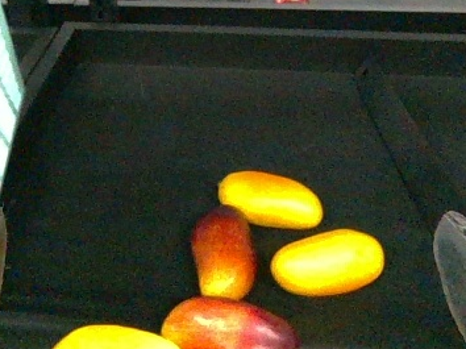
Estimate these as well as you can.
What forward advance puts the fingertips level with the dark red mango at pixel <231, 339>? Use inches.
About 8.6in.

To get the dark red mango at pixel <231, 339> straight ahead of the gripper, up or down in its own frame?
Go down.

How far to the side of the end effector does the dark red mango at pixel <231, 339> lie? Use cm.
Should be 3.8cm to the right.

